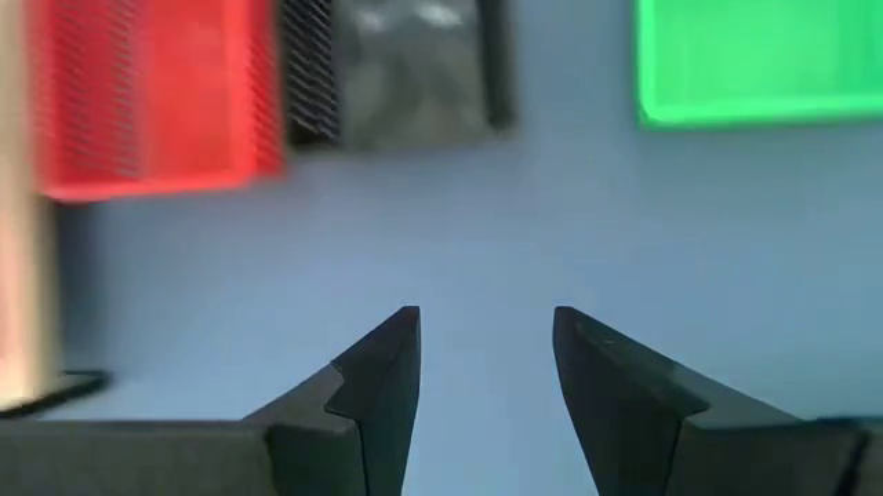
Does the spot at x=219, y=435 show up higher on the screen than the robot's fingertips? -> No.
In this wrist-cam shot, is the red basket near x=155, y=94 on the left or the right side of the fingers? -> From what I can see, left.
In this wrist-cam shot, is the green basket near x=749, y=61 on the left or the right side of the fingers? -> From what I can see, right.
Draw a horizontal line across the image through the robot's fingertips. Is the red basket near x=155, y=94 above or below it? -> The red basket near x=155, y=94 appears above the robot's fingertips in the image.
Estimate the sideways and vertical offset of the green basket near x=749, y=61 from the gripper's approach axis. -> You'd move 15.2 centimeters right and 7.1 centimeters up.
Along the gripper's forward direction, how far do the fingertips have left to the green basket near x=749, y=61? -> About 16.1 centimeters along the axis.
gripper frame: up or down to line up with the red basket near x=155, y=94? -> Move the gripper up.
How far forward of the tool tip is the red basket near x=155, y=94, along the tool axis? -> 19.2 centimeters more.
